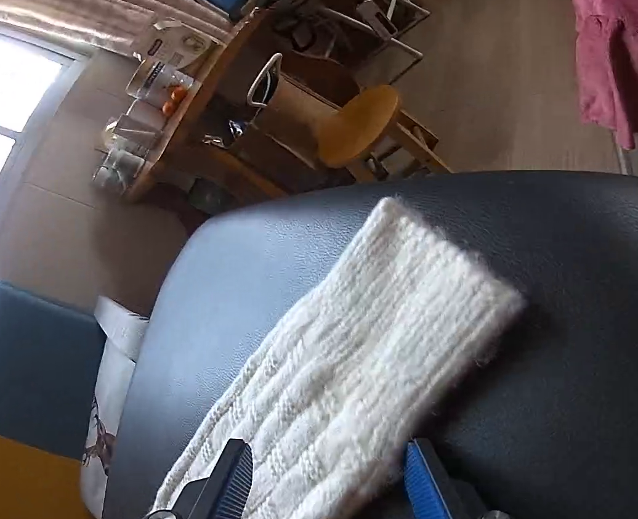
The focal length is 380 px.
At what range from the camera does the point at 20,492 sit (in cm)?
65.6

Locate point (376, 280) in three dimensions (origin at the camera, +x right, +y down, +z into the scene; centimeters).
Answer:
(2.5, 0.9, 16.2)

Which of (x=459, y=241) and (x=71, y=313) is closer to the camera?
(x=459, y=241)

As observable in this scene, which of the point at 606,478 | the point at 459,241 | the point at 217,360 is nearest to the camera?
the point at 606,478

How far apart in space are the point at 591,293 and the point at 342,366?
102mm

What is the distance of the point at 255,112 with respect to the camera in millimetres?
923

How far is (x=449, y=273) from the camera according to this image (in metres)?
0.14

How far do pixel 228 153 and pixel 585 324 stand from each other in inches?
34.82

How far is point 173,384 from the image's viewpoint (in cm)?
28.9

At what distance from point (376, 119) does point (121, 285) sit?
3.002 ft

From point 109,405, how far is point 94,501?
0.24 meters

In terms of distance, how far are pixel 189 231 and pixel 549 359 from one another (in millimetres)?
1261

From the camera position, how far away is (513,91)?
87.1 cm

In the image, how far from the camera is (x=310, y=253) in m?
0.21

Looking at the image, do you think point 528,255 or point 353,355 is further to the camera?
point 353,355

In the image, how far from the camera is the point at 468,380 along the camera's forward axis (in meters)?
0.11

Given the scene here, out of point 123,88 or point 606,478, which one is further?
point 123,88

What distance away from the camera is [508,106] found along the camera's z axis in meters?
0.86

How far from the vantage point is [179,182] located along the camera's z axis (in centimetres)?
118.1

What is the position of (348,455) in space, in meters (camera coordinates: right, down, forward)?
(0.011, 0.072, 0.128)

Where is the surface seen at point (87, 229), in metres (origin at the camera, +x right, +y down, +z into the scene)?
(-0.747, -0.136, 1.078)

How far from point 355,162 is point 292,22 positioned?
63.1cm

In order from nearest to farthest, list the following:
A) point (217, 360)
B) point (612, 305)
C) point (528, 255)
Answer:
point (612, 305)
point (528, 255)
point (217, 360)
